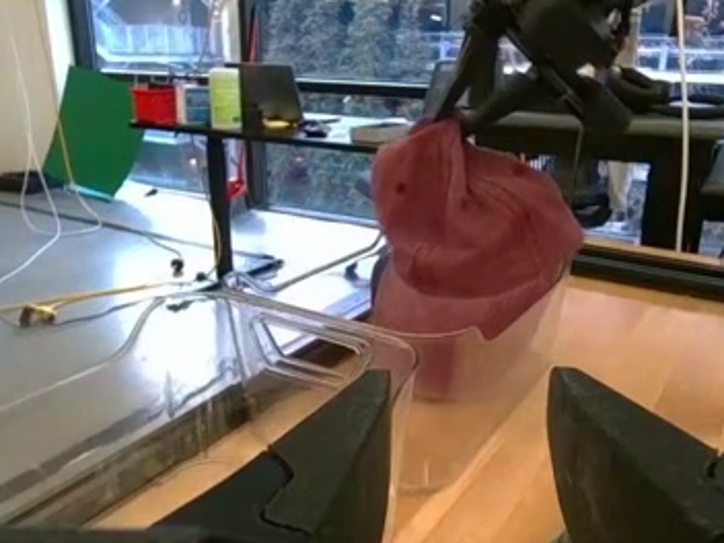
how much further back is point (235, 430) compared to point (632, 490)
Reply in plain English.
Just about 14.9 inches.
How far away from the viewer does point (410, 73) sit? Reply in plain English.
Estimated at 153.3 inches.
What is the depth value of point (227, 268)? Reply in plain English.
About 140.4 inches.
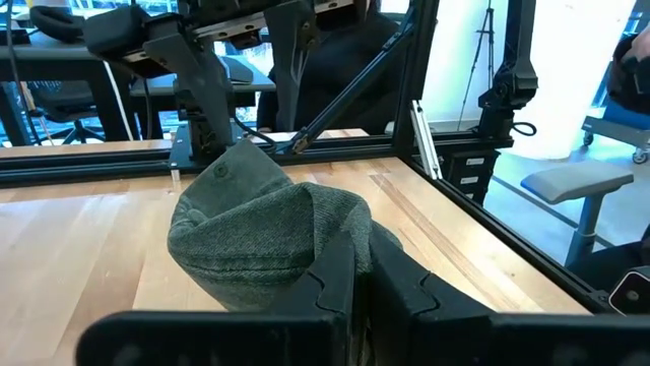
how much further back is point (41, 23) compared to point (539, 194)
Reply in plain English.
Just about 6.8 inches.
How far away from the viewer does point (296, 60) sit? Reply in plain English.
Estimated at 8.8 inches.
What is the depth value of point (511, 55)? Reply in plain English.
About 21.3 inches.
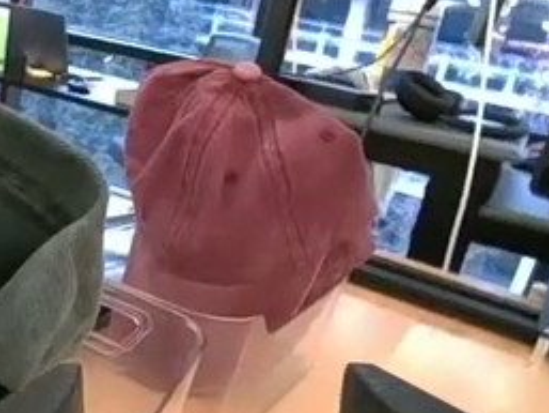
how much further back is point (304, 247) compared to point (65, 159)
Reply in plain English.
Just about 11.6 inches.
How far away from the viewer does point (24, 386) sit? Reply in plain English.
Estimated at 3.4 inches.
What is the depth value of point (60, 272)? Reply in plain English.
About 6.6 inches.
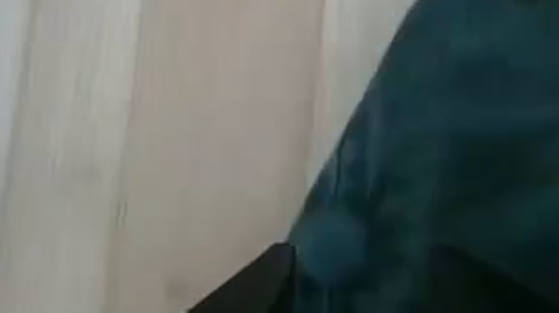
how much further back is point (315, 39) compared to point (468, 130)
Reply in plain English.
Just about 1.0 inches.
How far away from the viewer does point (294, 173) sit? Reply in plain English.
Estimated at 5.2 inches.
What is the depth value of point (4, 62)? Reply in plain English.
About 6.0 inches.
